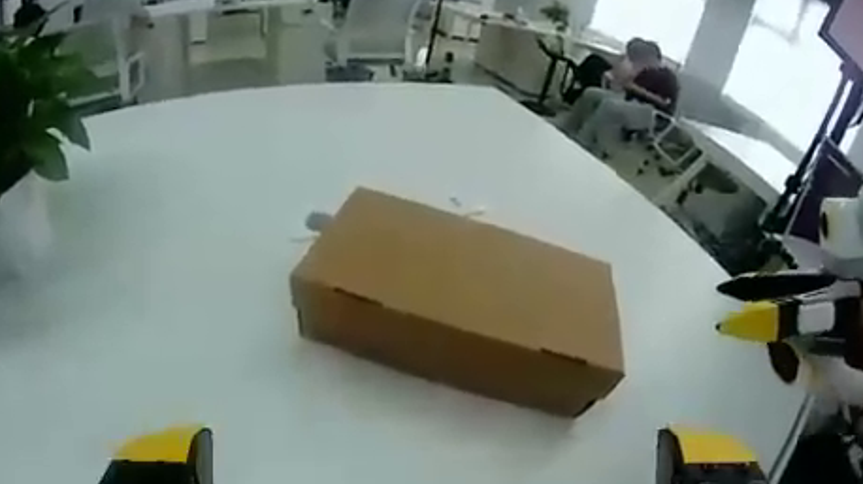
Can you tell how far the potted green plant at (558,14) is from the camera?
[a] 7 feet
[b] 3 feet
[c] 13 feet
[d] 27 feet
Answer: c
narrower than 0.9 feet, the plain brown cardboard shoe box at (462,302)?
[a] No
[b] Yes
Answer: b
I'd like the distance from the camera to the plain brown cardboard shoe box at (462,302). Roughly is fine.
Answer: 1 foot
